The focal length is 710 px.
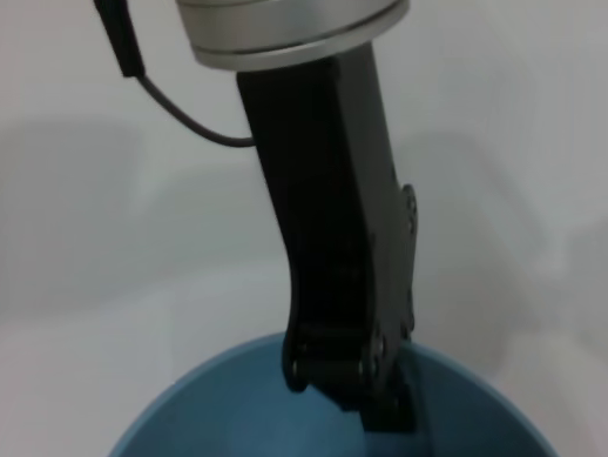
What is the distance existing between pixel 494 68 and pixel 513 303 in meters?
0.16

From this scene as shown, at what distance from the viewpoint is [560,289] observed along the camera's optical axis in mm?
354

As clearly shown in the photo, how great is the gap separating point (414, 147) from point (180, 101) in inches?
5.36

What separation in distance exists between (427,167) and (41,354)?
0.22 metres

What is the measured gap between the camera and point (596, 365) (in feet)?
1.09

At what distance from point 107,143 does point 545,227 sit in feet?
0.78

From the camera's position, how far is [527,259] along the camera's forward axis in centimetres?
36.3

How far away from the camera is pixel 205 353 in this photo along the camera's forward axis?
328 millimetres

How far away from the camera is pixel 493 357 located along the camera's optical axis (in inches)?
13.08

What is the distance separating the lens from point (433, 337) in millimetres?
336

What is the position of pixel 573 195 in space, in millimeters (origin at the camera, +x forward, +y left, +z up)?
(386, -148, 18)

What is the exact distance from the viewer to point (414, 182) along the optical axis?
385 millimetres

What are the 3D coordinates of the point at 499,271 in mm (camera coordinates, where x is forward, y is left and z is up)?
(358, -99, -22)

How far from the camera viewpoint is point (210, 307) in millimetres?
340

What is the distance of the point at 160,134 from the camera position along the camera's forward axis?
39.5 cm

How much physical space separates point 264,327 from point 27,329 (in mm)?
107

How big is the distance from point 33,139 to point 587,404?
30.9cm

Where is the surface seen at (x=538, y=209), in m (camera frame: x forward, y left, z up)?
(0.380, -0.126, 0.010)
